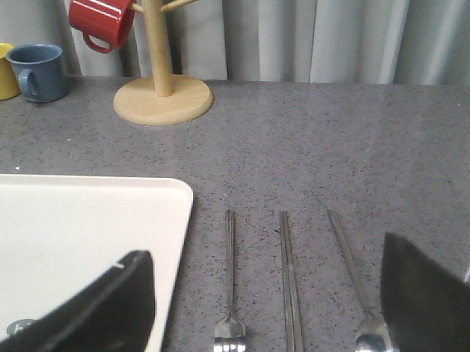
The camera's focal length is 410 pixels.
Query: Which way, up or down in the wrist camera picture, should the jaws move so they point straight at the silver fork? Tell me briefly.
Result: Down, in its own frame.
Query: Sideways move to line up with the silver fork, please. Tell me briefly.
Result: Maybe 3.1 cm left.
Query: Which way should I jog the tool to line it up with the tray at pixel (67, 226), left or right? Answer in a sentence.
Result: For the tray, it's left.
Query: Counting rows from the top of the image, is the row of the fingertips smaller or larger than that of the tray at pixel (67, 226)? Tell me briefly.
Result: The row number is larger for the fingertips.
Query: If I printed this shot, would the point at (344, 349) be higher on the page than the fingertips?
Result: No.
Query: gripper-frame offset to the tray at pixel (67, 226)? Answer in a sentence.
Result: It's 20.5 cm left, 13.6 cm down and 27.3 cm forward.
